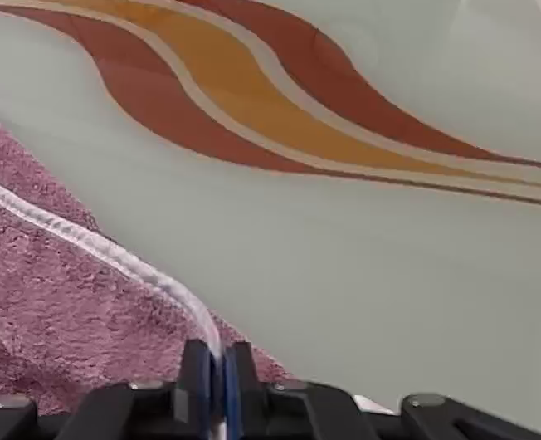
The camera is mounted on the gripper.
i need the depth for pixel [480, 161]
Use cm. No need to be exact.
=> 29 cm
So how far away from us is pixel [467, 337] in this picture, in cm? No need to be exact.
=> 24 cm
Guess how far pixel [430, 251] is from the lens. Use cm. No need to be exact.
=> 26 cm
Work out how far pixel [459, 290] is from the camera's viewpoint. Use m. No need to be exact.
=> 0.25 m
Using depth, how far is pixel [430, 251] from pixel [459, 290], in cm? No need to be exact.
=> 2 cm
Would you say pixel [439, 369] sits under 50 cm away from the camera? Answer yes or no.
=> yes
